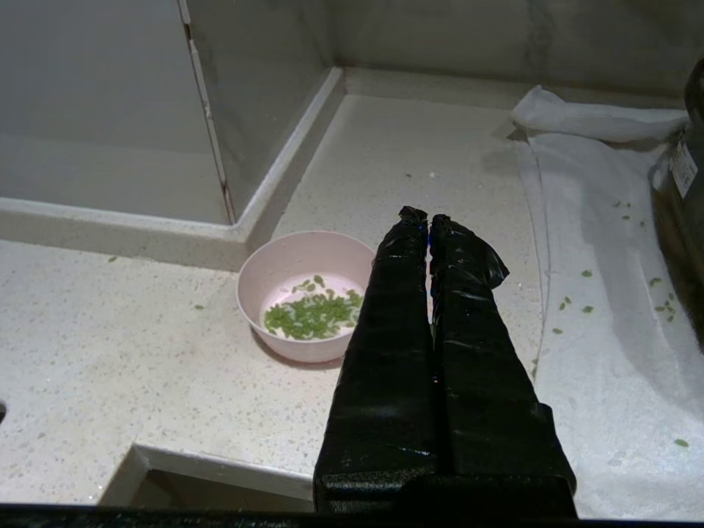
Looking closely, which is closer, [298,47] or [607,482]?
[607,482]

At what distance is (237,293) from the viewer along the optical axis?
0.370 meters

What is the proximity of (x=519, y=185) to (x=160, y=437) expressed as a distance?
449 mm

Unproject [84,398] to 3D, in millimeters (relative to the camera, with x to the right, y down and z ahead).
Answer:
(-197, 100, 361)

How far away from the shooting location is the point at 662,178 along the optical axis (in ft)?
1.756

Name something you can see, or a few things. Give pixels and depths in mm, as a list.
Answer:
- bowl (274,264): 417 mm
- white towel (611,294): 420 mm

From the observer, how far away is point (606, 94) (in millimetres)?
661

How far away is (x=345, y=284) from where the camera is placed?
0.431 metres

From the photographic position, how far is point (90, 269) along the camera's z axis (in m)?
0.460

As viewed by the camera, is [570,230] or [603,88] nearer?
[570,230]

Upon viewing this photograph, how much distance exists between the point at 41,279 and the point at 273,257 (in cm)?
22.2

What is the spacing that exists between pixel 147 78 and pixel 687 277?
491 millimetres

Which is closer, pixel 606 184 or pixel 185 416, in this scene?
pixel 185 416

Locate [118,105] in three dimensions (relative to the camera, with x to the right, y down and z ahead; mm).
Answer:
(-179, -121, 378)

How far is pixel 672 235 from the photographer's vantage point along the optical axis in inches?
18.55

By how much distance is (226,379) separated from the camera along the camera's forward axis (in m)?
0.372

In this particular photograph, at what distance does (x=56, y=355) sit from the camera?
0.390 m

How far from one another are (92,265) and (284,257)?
191 millimetres
